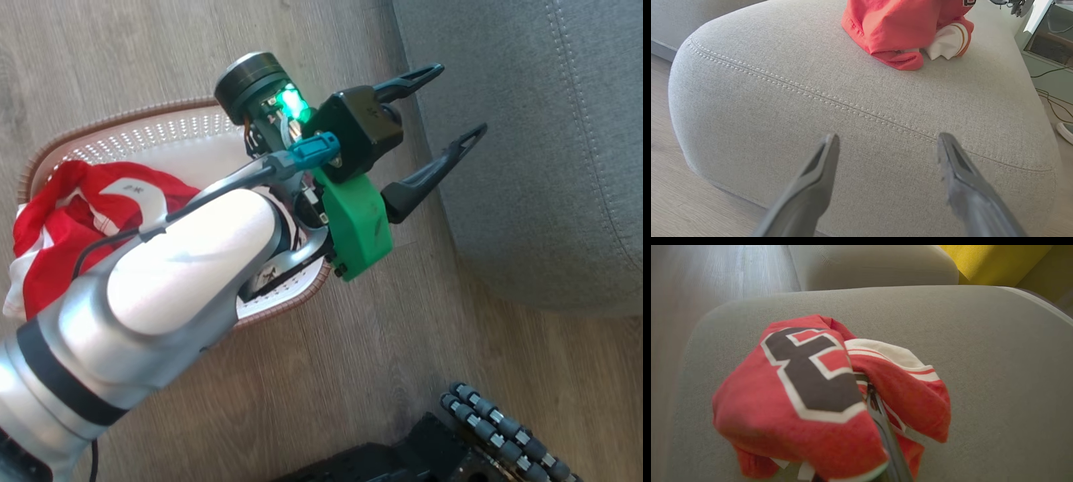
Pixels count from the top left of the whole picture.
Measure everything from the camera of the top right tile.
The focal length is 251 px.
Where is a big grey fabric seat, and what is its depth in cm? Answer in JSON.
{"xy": [856, 138], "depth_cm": 28.0}
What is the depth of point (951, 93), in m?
0.314
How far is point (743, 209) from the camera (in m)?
0.483
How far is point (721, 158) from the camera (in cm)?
35.0
